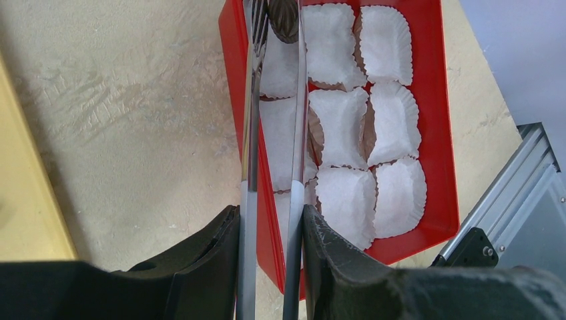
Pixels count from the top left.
Estimate depth: point (x=181, y=282).
a: 4 cm b: 2 cm c: 6 cm
c
Point (x=530, y=75) further away than point (x=254, y=32)?
a: No b: Yes
b
Guess how far point (x=450, y=60) is from the lens.
a: 9 cm b: 4 cm c: 36 cm d: 18 cm
c
At what distance from the camera does point (x=304, y=102) appear?
a: 31 cm b: 15 cm
b
camera to point (x=249, y=189) distance pls
a: 13 cm b: 28 cm
a
